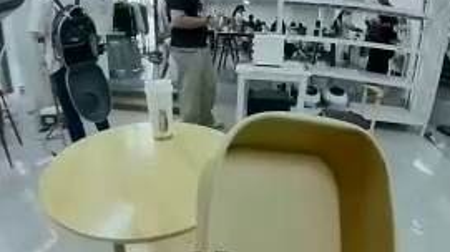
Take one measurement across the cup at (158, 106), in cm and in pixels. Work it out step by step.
True span ≈ 19.3 cm
Edge pixels: (158, 80), (158, 138)
Span in the image = 138 - 80 = 58 px
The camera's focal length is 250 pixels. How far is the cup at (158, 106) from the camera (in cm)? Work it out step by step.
Depth = focal length * true span / span in the image = 250 * 19.3 / 58 = 83.2 cm
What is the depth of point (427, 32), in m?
2.572
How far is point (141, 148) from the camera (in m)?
0.787
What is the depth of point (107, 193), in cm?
57.9
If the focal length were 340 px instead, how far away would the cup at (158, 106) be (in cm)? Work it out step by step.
Depth = focal length * true span / span in the image = 340 * 19.3 / 58 = 113.1 cm
